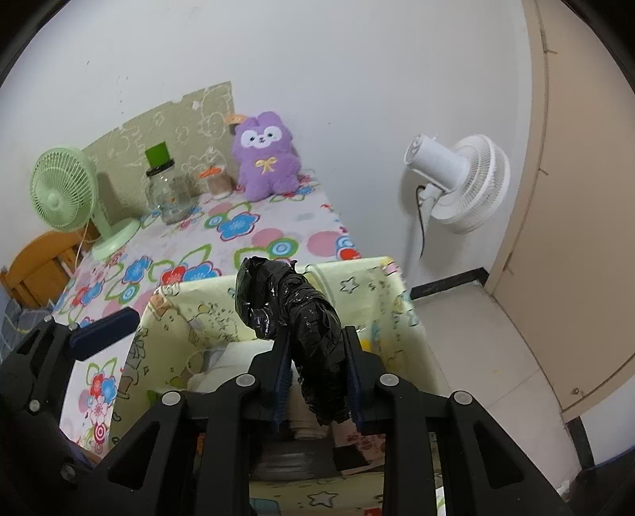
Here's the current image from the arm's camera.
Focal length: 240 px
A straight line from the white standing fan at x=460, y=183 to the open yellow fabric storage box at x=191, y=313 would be 618 millimetres long.
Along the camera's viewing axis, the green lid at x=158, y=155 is 397 millimetres out.
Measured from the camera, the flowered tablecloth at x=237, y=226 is 433 millimetres away.
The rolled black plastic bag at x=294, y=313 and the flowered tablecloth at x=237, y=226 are 365 millimetres apart.
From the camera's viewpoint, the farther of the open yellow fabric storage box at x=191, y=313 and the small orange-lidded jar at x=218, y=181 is the small orange-lidded jar.
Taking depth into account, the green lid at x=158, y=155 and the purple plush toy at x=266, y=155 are 241 millimetres apart.
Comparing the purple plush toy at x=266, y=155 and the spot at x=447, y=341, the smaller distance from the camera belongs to the purple plush toy at x=266, y=155.
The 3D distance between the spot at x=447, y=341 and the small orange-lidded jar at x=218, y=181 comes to 1087 millimetres.
